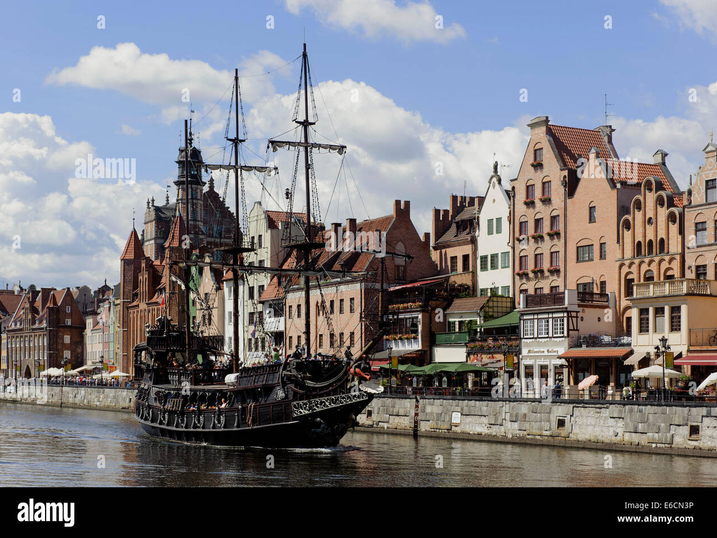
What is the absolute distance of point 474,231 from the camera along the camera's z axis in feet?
261

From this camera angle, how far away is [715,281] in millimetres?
55630

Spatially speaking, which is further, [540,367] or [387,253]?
[387,253]

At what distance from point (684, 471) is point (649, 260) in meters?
25.0

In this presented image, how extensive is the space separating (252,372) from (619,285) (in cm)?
2552

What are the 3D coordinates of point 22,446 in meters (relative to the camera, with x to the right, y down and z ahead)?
(-18.69, 9.86, 52.97)

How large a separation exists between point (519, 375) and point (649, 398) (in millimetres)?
18515

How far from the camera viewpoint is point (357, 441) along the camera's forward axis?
56063mm

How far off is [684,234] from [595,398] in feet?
48.2

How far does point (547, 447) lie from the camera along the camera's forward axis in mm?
50064

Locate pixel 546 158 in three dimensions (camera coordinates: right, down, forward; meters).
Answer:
(13.70, -8.10, 69.73)

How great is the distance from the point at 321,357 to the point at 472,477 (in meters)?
16.1

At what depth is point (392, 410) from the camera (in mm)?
63226

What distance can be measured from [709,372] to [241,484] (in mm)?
28804

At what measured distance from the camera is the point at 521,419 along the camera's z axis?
5306 cm

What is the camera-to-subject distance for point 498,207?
75.9 metres

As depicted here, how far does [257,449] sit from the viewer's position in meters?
51.9

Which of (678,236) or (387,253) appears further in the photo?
(387,253)

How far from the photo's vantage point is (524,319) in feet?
216

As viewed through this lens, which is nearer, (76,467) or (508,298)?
(76,467)
